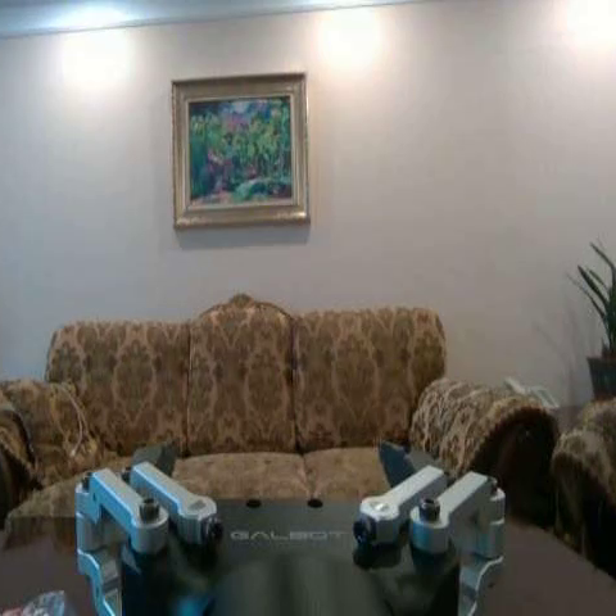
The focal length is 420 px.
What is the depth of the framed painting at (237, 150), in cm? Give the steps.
True size ~ 76.0 cm
Edge pixels: (173, 152), (305, 149)
Apparent size = sqrt((305 - 173)**2 + (152 - 149)**2) = 132 px
Depth = focal length * true size / apparent size = 420 * 76.0 / 132 = 241.8 cm
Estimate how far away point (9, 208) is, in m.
2.468
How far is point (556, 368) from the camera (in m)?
2.296
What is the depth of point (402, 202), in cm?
235.7
